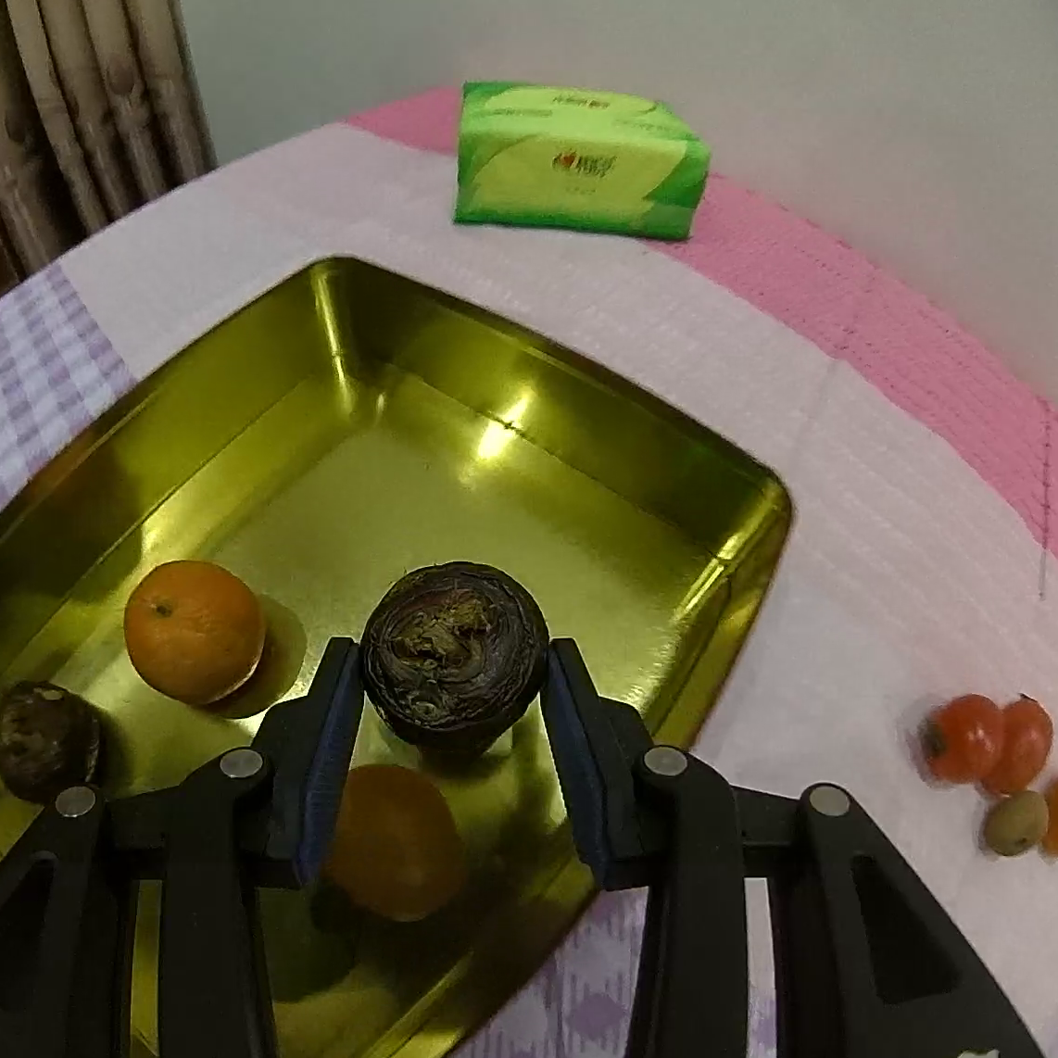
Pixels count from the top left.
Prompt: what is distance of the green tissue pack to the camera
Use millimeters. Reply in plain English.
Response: From the viewpoint of this photo, the green tissue pack is 242 mm away.

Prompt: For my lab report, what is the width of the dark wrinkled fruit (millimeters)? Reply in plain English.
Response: The physical width of the dark wrinkled fruit comes out to 38 mm.

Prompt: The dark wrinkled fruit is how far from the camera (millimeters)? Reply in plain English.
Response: The depth at the dark wrinkled fruit is 108 mm.

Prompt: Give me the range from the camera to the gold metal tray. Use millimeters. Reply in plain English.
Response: Looking through the camera, the gold metal tray is about 117 mm away.

